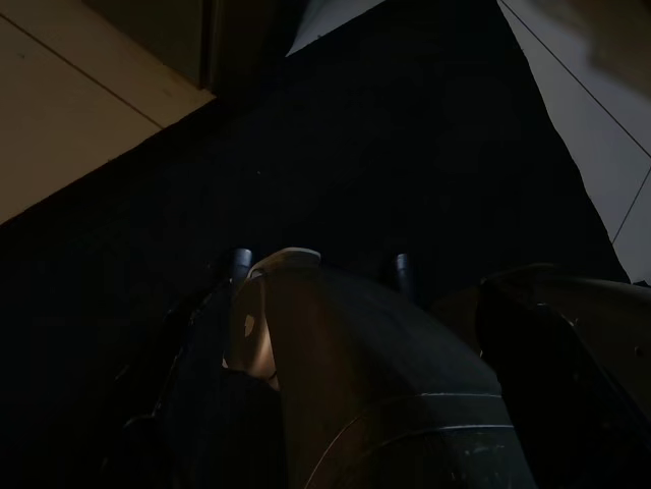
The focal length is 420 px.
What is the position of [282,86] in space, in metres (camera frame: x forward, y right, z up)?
(0.657, -0.075, 0.250)

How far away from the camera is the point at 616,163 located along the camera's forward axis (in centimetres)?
89.7

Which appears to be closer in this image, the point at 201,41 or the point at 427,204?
the point at 201,41

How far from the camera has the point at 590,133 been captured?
2.872ft

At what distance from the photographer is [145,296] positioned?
58.4 centimetres

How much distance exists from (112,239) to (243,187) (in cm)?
19.8

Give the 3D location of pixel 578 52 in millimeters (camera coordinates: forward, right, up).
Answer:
(869, 526, 404)

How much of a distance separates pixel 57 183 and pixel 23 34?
0.706ft

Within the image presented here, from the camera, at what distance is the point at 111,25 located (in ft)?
1.965

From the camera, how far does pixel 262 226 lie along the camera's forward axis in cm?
63.7

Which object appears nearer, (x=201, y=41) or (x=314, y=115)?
(x=201, y=41)

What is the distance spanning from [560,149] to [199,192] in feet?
2.338

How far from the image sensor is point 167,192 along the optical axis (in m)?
0.598

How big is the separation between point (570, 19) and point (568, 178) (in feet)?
1.111

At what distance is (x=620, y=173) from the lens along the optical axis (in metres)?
0.900

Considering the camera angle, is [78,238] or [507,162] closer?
[78,238]

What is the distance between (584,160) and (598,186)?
66 millimetres

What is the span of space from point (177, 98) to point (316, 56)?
0.235 m

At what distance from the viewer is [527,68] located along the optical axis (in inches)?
32.18

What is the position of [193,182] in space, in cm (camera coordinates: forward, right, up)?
(60.8, -20.0, 8.9)

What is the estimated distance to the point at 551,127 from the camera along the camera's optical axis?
2.735 feet
